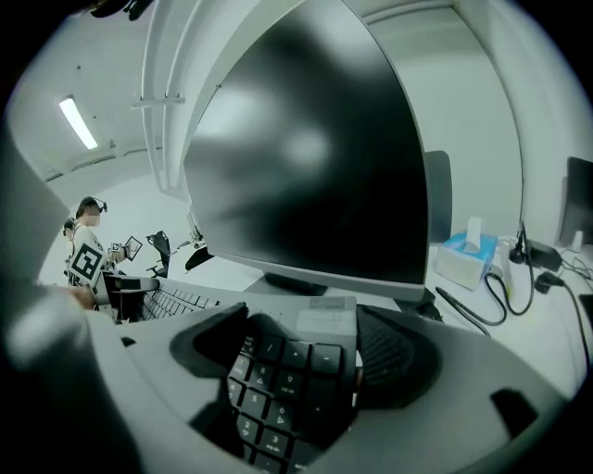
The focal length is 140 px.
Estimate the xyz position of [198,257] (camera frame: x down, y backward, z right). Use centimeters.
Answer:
(14.7, -80.2, -66.2)

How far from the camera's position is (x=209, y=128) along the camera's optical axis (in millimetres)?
191

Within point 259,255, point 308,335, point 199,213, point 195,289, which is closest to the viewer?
point 308,335

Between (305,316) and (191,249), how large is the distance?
173.4 cm

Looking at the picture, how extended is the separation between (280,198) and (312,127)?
76mm

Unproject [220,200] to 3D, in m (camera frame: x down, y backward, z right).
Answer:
(-0.066, -0.239, -0.147)

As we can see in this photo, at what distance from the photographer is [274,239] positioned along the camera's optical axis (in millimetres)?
176

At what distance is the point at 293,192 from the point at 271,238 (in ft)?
0.235

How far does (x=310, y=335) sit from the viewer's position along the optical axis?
0.237ft

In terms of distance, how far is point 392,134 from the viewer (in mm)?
68

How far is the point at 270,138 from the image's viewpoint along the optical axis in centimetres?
12.6

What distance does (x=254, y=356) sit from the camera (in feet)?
0.218

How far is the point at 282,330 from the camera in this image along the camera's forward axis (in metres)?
0.079

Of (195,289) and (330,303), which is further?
(195,289)

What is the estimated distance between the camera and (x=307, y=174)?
0.117 metres

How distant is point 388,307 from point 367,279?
0.522 ft

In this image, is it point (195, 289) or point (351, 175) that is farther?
point (195, 289)

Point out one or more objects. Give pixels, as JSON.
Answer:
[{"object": "number keys", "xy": [292, 370]}, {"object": "tissue box", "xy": [467, 255]}]
